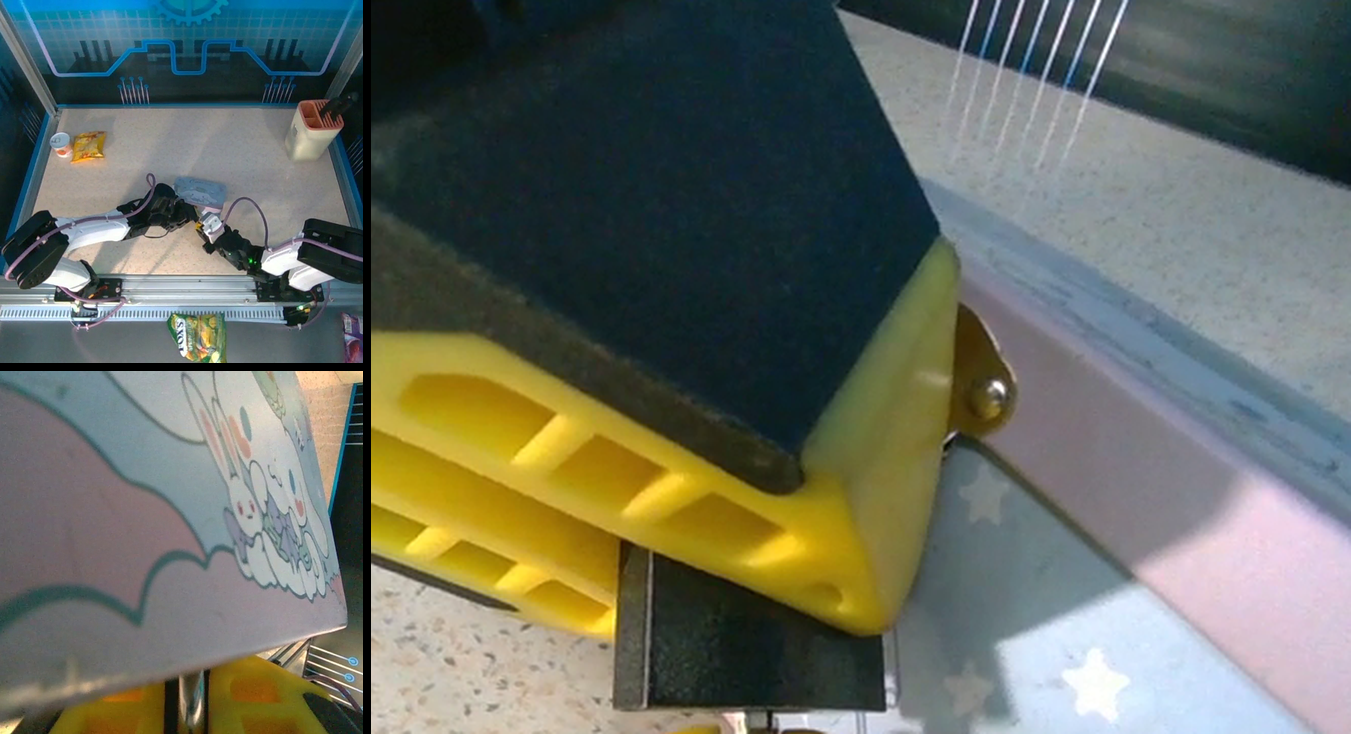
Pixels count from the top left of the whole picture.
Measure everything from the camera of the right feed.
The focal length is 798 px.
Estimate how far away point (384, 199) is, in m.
0.042
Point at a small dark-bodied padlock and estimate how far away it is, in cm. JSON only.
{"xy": [743, 651], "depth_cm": 8.2}
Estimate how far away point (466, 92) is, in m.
0.047
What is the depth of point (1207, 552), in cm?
8.3
